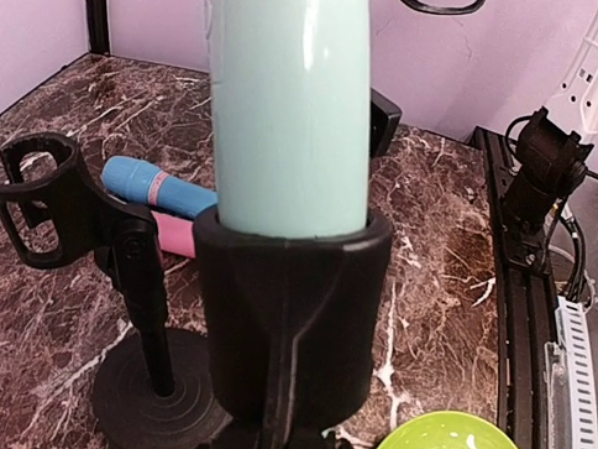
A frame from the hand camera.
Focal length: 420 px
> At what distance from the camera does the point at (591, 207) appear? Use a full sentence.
The camera is separated from the point at (591, 207) by 57.1 cm.
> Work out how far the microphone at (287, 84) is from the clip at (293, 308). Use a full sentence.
In the real scene, the microphone at (287, 84) and the clip at (293, 308) are separated by 3.9 cm, point to point.
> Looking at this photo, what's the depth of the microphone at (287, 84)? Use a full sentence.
The microphone at (287, 84) is at a depth of 7.0 cm.
